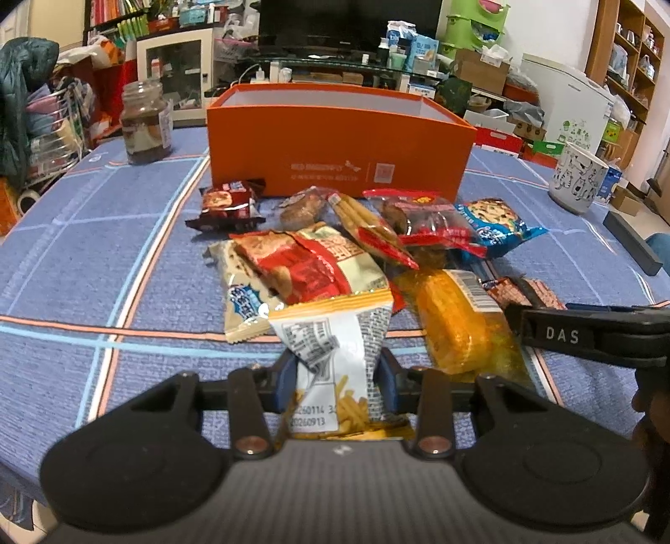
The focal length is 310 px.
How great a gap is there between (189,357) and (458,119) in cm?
38.4

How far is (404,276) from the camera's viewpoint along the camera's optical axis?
237 millimetres

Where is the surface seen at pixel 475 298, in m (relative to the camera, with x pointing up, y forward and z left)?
(-0.014, 0.197, -0.087)

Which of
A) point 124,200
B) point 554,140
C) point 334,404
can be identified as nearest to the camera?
point 334,404

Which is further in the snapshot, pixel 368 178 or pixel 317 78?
pixel 317 78

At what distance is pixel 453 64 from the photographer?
54.95 inches

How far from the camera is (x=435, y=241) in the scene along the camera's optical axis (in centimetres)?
23.3

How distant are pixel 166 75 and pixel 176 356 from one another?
5.945ft

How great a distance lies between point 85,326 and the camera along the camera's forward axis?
0.171 m

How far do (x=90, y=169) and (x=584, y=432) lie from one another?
0.603 m

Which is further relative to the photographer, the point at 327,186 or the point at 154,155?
the point at 154,155

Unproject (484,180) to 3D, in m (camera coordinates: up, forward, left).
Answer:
(0.153, 0.439, -0.220)

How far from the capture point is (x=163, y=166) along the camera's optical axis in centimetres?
36.1

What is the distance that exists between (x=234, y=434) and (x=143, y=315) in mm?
175

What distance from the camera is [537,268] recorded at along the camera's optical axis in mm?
307

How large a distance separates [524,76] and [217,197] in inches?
73.57

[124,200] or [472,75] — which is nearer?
[124,200]

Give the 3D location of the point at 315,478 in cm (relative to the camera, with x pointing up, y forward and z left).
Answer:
(-3.8, 5.1, 0.6)

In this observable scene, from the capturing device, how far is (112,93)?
41.97 inches

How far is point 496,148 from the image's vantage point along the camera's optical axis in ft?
4.459

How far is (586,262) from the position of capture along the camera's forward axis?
0.330 metres

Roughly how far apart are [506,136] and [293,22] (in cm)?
128.9

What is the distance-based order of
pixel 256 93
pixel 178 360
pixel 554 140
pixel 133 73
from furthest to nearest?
1. pixel 554 140
2. pixel 133 73
3. pixel 256 93
4. pixel 178 360
